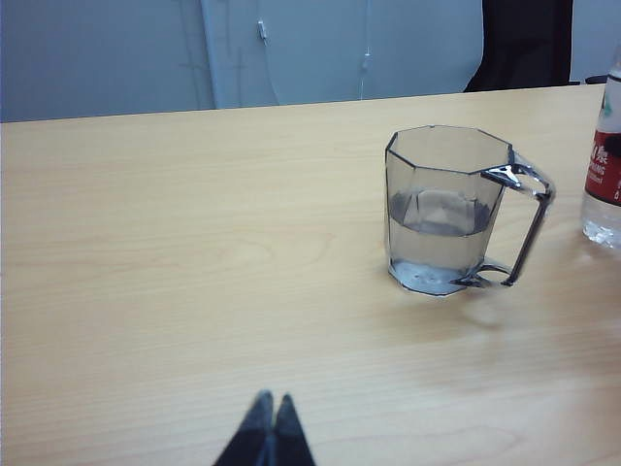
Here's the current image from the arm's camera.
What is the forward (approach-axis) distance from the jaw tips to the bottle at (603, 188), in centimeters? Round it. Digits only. 26
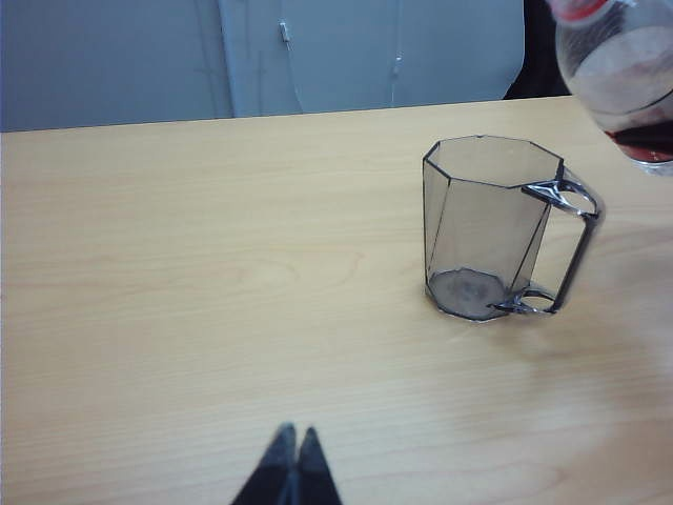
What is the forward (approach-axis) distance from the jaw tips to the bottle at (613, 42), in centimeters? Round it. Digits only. 22
